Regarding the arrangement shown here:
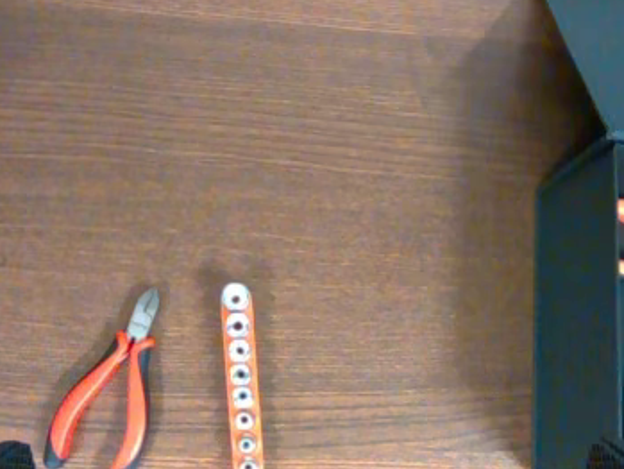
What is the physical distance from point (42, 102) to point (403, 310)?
26.2 cm

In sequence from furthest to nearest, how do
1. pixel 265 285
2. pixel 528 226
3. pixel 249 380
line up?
pixel 528 226 → pixel 265 285 → pixel 249 380

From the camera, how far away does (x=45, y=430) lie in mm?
320

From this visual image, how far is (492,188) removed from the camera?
0.380 m

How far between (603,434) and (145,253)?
0.879 feet

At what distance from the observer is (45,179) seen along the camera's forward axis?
0.359 m

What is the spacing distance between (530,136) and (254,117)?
0.184 m

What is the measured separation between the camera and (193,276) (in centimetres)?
35.0

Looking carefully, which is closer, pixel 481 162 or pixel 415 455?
pixel 415 455

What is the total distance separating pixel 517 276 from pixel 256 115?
7.72 inches

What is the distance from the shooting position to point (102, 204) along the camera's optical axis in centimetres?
35.7

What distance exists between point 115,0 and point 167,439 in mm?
286

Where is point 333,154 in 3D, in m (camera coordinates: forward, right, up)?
(0.378, 0.014, 0.051)

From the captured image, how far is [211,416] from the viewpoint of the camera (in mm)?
329

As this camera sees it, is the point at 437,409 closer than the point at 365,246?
Yes

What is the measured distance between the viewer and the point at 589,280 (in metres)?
0.311

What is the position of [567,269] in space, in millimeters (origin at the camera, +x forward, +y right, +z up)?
(332, 147, -20)

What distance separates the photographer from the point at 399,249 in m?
0.364

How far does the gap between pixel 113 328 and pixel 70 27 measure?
20.1 centimetres

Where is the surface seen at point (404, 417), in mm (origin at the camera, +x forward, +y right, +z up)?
(337, 55, -108)

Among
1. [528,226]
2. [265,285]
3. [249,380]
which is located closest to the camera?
[249,380]

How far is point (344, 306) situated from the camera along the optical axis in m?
0.352

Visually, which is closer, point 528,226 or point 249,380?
point 249,380
